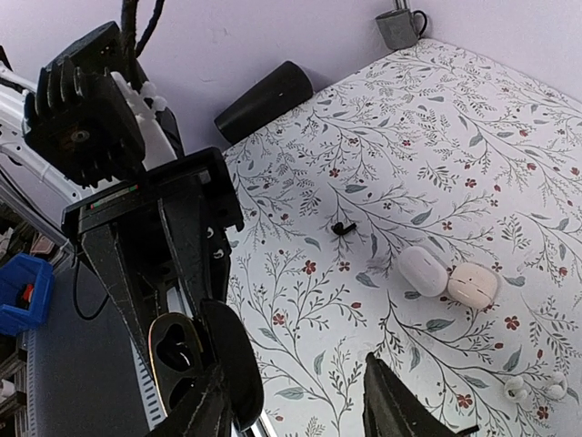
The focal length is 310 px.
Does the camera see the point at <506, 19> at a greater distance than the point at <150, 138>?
Yes.
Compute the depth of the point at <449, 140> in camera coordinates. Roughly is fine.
Roughly 0.43 m.
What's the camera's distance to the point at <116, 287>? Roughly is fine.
Roughly 0.12 m.
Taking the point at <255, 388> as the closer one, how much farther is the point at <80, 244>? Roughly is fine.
Roughly 0.04 m.
